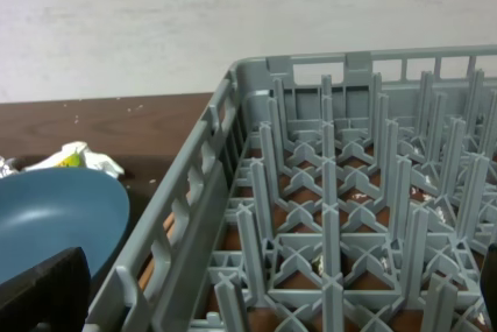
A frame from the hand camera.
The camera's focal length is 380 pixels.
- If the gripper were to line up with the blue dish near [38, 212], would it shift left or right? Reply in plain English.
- Compared with the jaws, the blue dish near [38, 212] is off to the left.
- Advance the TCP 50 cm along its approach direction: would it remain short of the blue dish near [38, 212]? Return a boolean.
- False
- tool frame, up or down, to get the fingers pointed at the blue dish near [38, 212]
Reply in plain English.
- In the gripper's own frame, the vertical direction toward the blue dish near [38, 212] is down.
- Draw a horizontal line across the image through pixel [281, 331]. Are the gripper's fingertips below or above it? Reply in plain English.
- In the image, the gripper's fingertips are above pixel [281, 331].
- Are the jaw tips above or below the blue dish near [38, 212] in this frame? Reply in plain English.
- In the frame, the jaw tips are below the blue dish near [38, 212].
